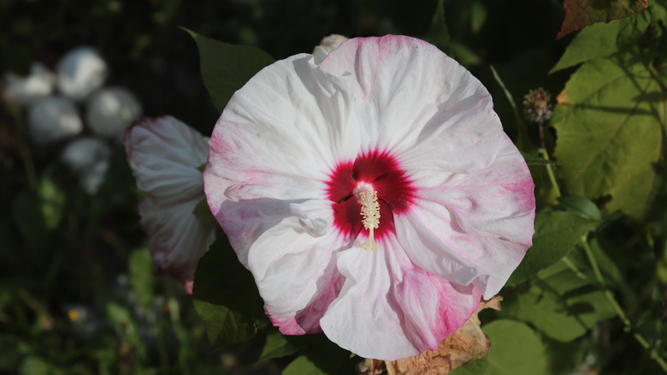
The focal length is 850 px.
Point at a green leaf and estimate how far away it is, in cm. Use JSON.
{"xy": [227, 296], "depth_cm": 51.3}
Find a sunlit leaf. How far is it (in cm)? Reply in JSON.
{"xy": [608, 38], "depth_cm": 54.0}
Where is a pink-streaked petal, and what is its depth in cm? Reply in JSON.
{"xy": [417, 101], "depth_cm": 45.9}
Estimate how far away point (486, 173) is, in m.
0.46
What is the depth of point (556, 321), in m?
0.62
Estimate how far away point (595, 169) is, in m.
0.56
